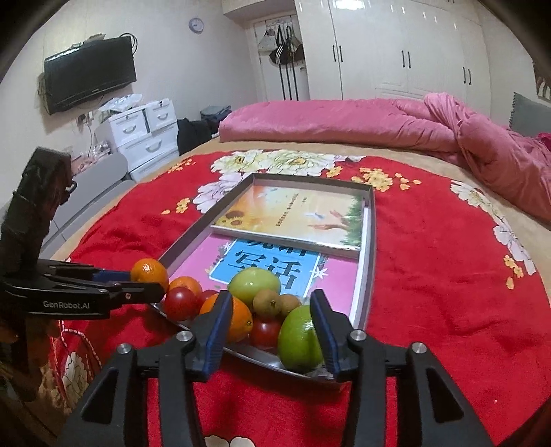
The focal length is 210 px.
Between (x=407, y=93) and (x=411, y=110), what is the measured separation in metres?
1.628

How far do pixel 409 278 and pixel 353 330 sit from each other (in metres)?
0.160

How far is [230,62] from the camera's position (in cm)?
208.2

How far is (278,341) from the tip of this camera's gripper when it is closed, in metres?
0.045

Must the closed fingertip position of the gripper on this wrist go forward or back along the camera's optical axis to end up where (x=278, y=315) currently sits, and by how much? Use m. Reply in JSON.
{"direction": "forward", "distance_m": 0.037}

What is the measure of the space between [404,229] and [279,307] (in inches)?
8.22

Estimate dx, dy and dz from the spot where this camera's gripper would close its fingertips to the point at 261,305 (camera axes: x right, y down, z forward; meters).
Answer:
(-0.010, 0.015, 0.033)

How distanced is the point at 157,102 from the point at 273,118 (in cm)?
107.4

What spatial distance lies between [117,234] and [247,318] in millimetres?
356

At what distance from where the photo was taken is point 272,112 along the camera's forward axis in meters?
0.726

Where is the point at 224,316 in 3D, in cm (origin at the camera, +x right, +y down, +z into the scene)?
(-2.4, 3.7, 9.6)

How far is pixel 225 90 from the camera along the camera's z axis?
219.6 cm

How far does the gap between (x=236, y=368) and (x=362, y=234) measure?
211 mm

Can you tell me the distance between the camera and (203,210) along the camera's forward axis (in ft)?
1.138

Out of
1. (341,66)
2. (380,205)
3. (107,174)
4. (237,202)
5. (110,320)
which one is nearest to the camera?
(110,320)

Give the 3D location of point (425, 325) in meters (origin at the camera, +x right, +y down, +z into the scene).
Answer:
(0.146, 0.082, 0.152)

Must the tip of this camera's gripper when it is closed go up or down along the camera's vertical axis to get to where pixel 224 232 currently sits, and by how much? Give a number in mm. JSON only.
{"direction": "up", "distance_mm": 48}

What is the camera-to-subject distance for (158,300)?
160 mm

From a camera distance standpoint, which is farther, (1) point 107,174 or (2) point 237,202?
(1) point 107,174

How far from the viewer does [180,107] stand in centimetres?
169.4

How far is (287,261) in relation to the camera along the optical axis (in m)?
0.245

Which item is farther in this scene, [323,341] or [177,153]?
[177,153]

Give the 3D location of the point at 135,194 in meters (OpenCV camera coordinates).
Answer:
(-0.352, -0.118, 0.449)

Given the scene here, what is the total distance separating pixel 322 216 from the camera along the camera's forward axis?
295 millimetres

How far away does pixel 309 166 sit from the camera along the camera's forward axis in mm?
447

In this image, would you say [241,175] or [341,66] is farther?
[341,66]

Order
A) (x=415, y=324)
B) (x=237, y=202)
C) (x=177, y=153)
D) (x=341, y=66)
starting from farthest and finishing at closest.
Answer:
1. (x=341, y=66)
2. (x=177, y=153)
3. (x=237, y=202)
4. (x=415, y=324)
